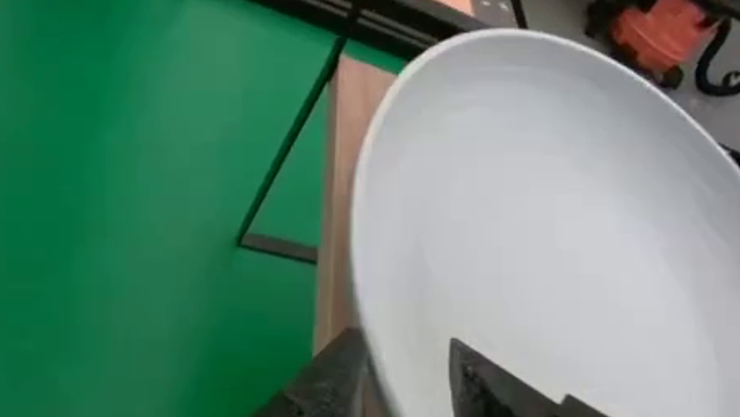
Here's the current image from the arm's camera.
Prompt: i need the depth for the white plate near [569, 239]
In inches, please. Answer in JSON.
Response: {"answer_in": 7.6}

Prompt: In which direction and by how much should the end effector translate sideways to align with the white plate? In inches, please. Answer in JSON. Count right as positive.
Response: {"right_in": 2.7}

